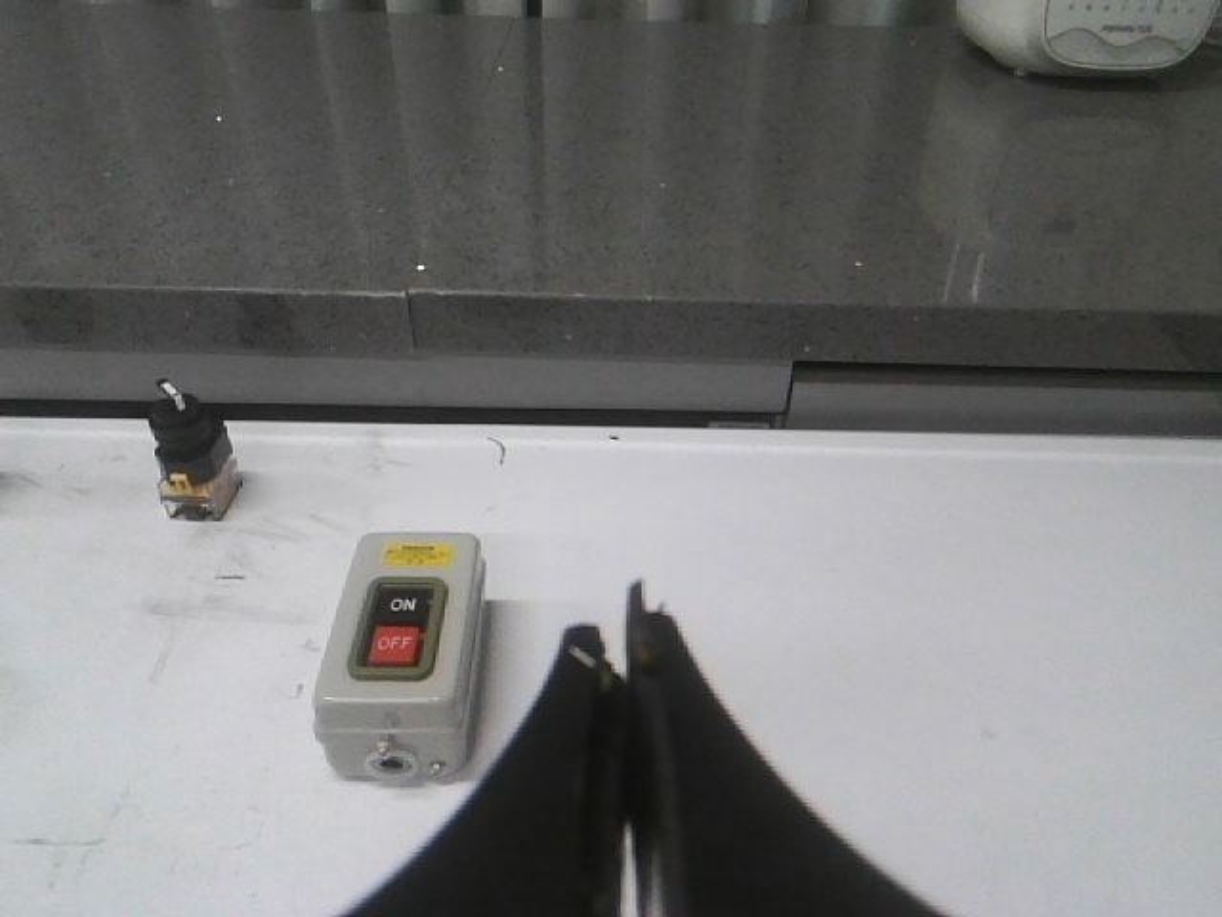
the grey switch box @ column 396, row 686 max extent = 0.105 m
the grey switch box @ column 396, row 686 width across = 0.061 m
